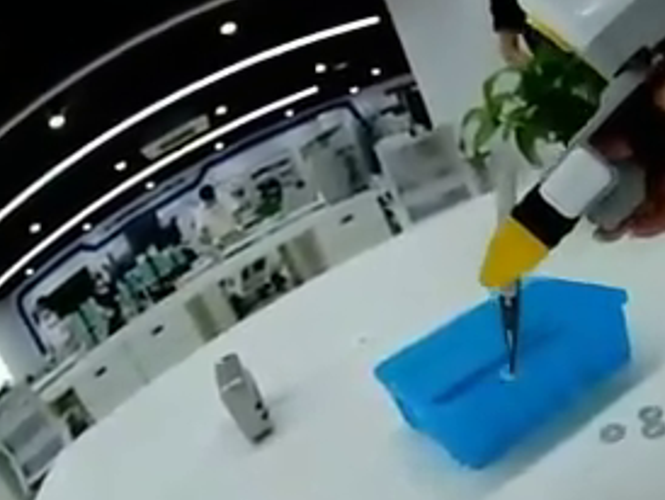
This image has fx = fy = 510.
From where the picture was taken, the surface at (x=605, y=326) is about 31 centimetres away.
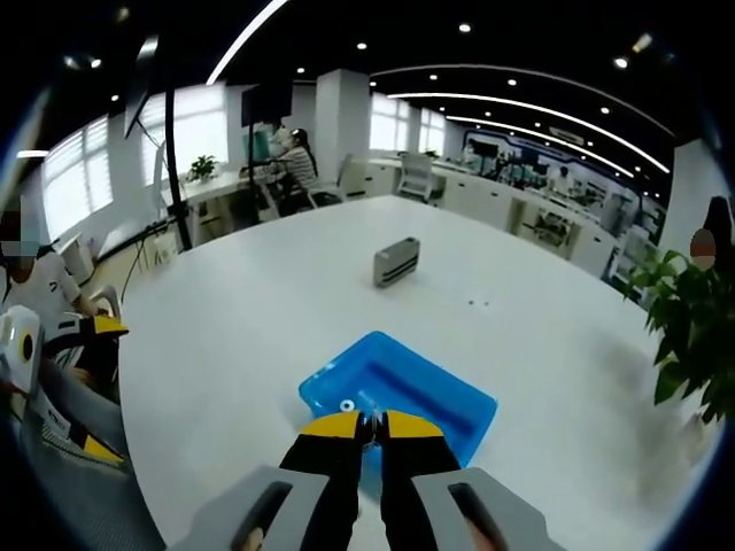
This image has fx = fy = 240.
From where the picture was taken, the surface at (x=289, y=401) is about 25 centimetres away.
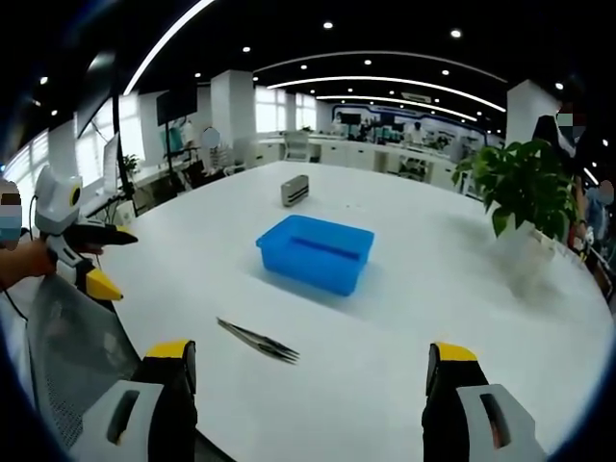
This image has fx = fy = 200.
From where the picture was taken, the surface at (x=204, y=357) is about 19 centimetres away.
